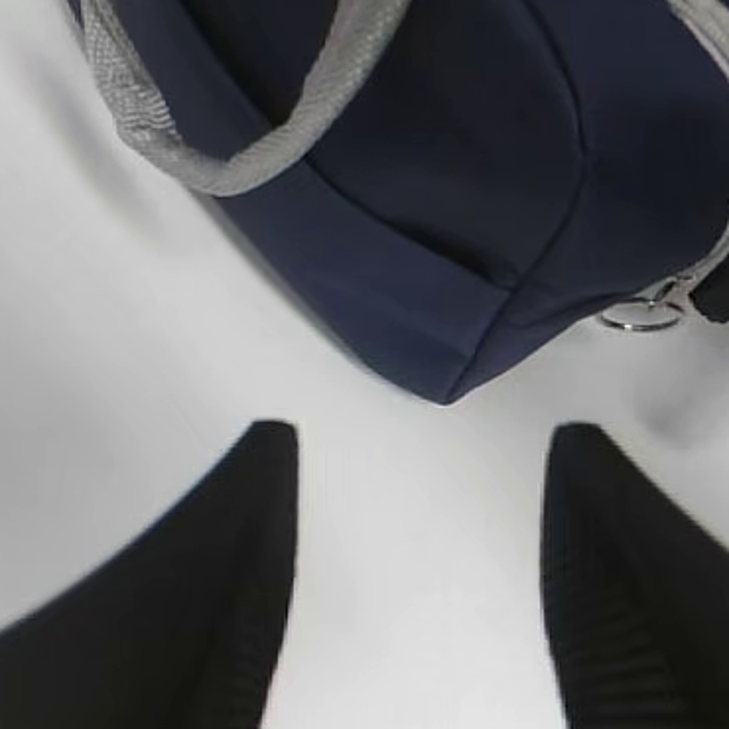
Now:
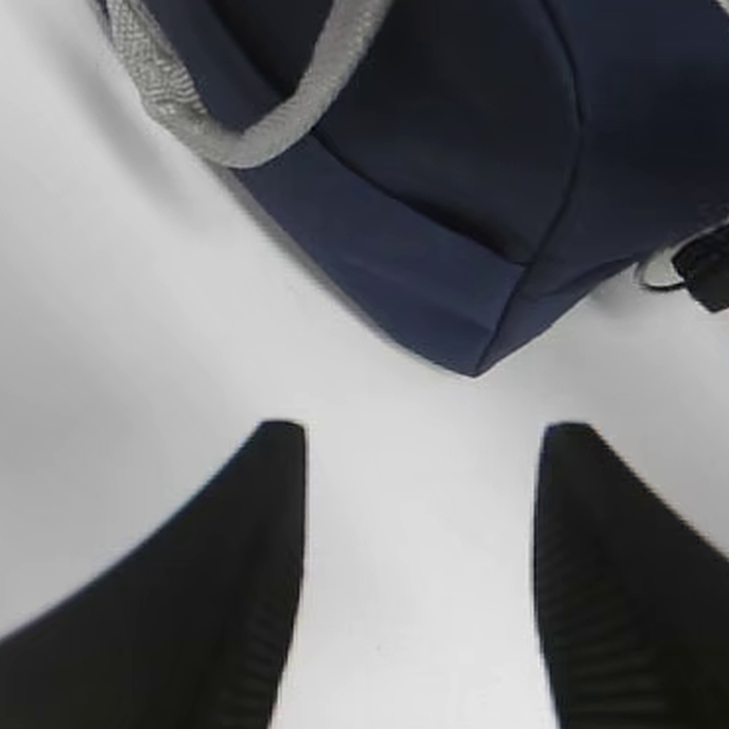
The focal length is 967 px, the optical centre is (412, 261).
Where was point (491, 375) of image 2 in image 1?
[463, 403]
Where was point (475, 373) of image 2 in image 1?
[447, 401]
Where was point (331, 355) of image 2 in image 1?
[304, 381]
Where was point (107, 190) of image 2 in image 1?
[80, 212]
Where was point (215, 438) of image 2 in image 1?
[185, 464]
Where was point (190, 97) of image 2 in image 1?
[165, 123]
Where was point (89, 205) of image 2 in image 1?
[62, 227]
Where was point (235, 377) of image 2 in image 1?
[206, 402]
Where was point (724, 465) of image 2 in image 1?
[693, 496]
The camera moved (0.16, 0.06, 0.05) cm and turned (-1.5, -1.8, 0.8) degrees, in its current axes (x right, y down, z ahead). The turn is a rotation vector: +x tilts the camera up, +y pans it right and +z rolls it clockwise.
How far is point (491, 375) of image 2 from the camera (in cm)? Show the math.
Match in image 1: (463, 403)
Lens distortion: small
Corrected for the turn = (463, 403) rotated by (1.5, 1.8, -0.8) degrees = (495, 377)
Disparity in x = 495 - 491 = 4 px, too small to triangulate
Depth ≈ 33.6 cm
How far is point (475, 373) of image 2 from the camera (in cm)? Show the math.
Match in image 1: (447, 401)
Lens distortion: small
Corrected for the turn = (447, 401) rotated by (1.5, 1.8, -0.8) degrees = (479, 375)
Disparity in x = 479 - 475 = 4 px, too small to triangulate
Depth ≈ 30.6 cm
